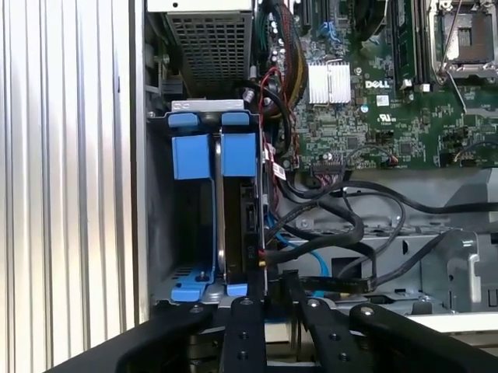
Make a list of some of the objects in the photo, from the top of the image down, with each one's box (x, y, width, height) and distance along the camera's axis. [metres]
- silver heatsink: [148, 0, 105, 97]; 0.210 m
- green motherboard: [285, 0, 213, 171]; 0.333 m
- black cable: [146, 12, 24, 37]; 0.185 m
- blue cable: [320, 21, 22, 22]; 0.320 m
- silver heatsink: [308, 62, 44, 42]; 0.325 m
- black cable: [234, 80, 58, 75]; 0.260 m
- black cable: [277, 173, 26, 31]; 0.329 m
- black cable: [279, 174, 45, 26]; 0.325 m
- black cable: [310, 180, 188, 34]; 0.314 m
- black cable: [337, 192, 69, 85]; 0.247 m
- blue cable: [267, 214, 63, 83]; 0.239 m
- black cable: [375, 231, 78, 56]; 0.227 m

